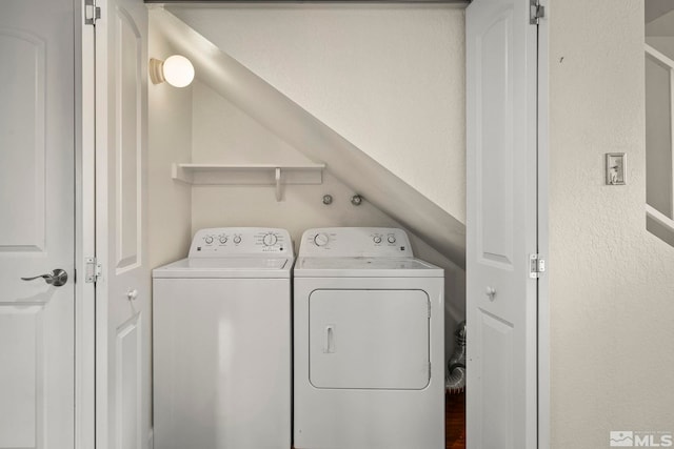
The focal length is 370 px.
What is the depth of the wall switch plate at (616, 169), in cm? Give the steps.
Opposite edges: (615, 152), (615, 185)
Actual size ≈ 11.5 cm
Size in the image = 185 - 152 = 33 px
Depth = focal length · actual size / size in the image = 370 · 11.5 / 33 = 128.9 cm
